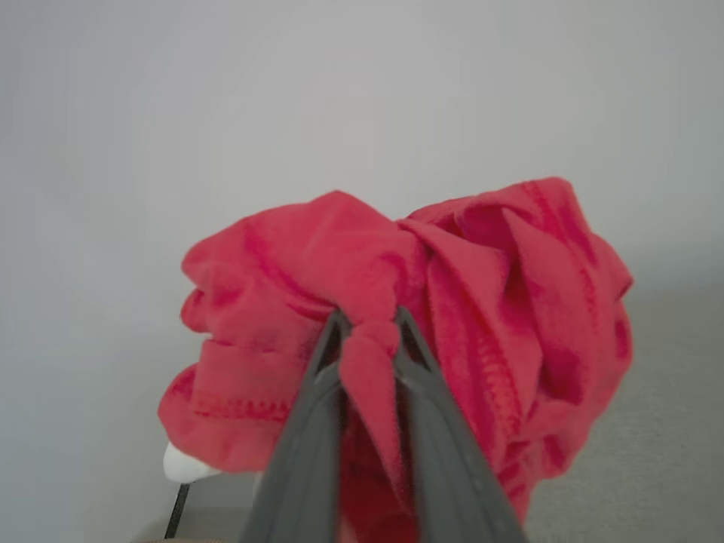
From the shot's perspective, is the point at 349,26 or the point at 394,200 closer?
the point at 349,26

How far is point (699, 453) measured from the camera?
32.3 centimetres

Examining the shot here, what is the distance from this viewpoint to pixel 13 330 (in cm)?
47.9

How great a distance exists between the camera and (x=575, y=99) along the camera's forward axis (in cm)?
37.3

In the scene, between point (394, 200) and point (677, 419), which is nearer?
point (677, 419)

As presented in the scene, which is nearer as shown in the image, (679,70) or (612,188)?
(679,70)

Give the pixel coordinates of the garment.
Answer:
(449, 286)

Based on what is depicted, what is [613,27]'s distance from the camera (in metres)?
0.323

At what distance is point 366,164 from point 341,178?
3.9 centimetres

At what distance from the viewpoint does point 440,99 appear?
1.319ft

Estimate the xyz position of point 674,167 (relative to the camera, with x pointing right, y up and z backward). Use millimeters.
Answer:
(359, 119, -402)

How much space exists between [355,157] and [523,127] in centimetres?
20.1

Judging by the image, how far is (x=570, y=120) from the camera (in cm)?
38.9

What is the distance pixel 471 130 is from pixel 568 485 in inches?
14.69

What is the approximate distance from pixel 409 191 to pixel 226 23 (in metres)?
0.282

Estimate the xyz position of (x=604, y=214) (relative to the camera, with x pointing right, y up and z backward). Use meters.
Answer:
(0.310, 0.073, -0.459)

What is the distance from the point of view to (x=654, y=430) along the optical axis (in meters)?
0.346

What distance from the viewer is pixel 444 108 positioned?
40.7cm
